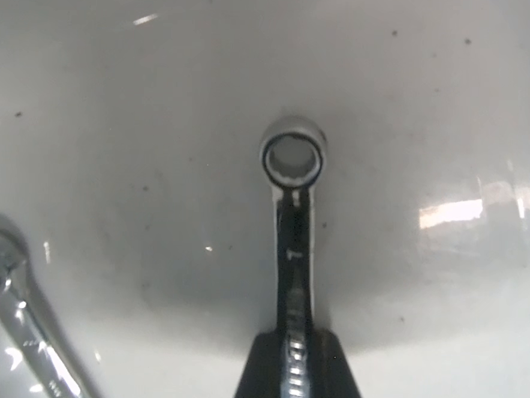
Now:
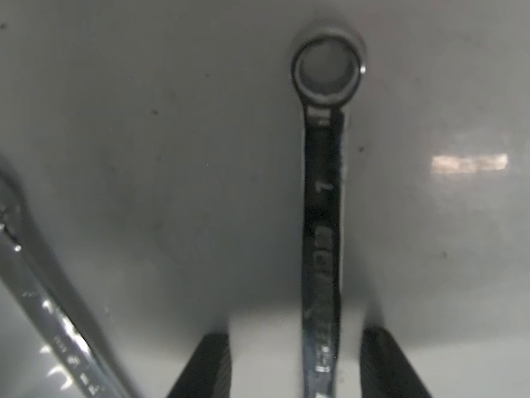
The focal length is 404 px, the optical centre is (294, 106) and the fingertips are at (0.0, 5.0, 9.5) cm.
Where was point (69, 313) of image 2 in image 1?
[64, 359]
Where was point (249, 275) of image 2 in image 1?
[227, 323]
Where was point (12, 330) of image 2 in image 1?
[11, 374]
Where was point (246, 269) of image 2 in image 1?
[225, 322]
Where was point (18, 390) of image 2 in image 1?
out of view
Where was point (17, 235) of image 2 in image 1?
[21, 292]
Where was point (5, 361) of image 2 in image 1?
out of view
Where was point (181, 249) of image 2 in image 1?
[167, 304]
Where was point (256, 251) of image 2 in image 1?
[234, 306]
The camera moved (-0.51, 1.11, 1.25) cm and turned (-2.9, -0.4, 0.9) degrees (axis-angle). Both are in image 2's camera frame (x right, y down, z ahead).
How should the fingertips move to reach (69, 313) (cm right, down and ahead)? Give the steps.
Same point in image 1: (64, 359)
Lens distortion: small, but non-square pixels can throw off triangulation
Estimated depth ≈ 9.2 cm
Right of the camera ≈ -5.1 cm
Down from the camera ≈ 4.4 cm
Offset = (right, down, depth) - fingertips = (-5.1, 4.4, 9.2) - (0.0, 5.0, 9.5) = (-5.1, -0.6, -0.3) cm
Between the fingers? no
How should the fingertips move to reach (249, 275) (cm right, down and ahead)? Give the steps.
Same point in image 1: (227, 323)
Lens distortion: small, but non-square pixels can throw off triangulation
Estimated depth ≈ 8.7 cm
Right of the camera ≈ -1.0 cm
Down from the camera ≈ 3.4 cm
Offset = (right, down, depth) - fingertips = (-1.0, 3.4, 8.7) - (0.0, 5.0, 9.5) = (-1.0, -1.6, -0.8) cm
Between the fingers? no
